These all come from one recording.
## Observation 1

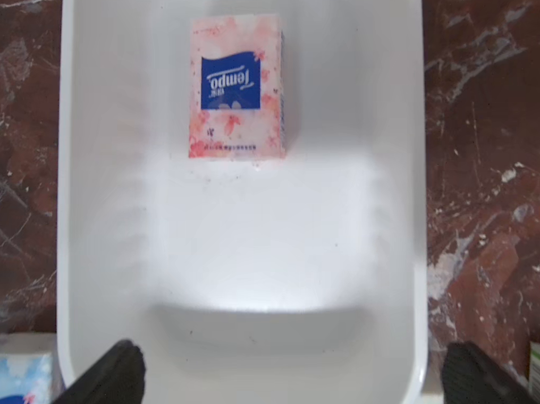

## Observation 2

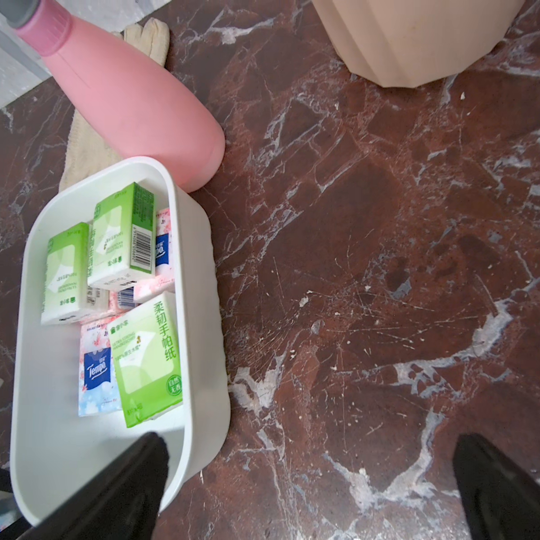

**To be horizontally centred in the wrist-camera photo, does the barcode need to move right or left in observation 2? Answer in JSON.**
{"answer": "right"}

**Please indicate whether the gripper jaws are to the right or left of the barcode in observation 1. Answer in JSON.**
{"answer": "left"}

